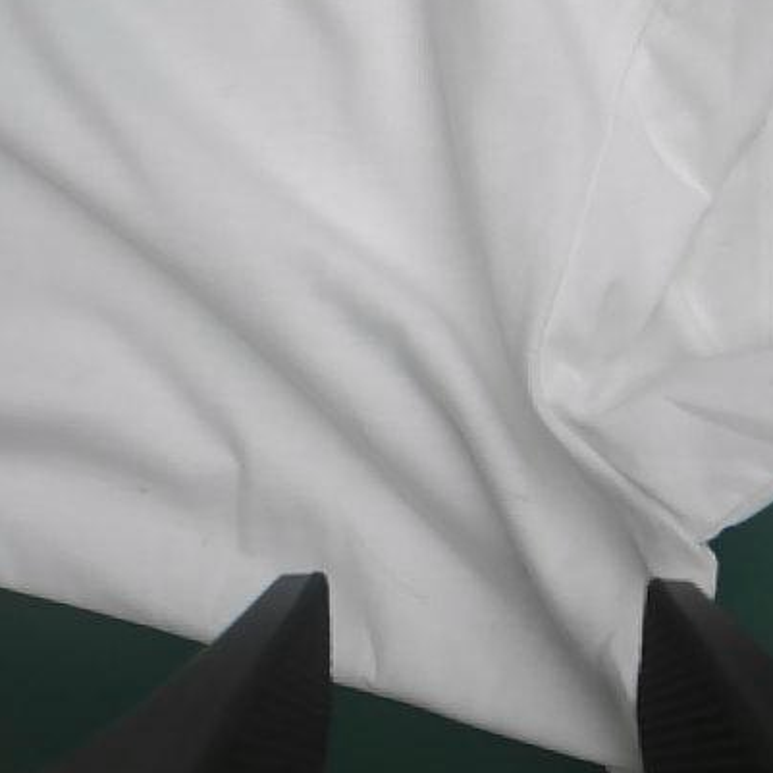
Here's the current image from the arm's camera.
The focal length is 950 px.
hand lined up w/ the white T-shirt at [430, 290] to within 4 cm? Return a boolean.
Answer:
true
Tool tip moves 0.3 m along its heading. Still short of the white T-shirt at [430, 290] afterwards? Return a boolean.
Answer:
false
